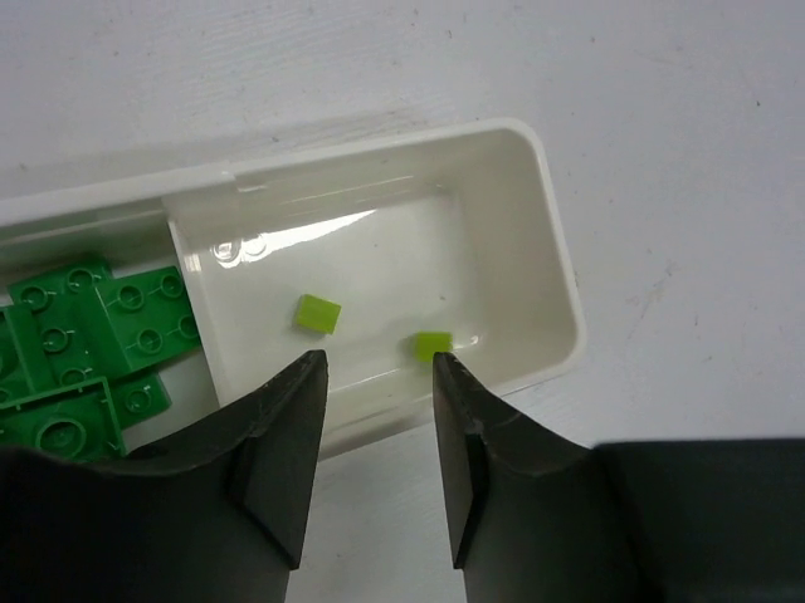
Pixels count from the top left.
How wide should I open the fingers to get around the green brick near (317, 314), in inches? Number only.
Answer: 0.6
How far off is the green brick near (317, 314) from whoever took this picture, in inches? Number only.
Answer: 7.9
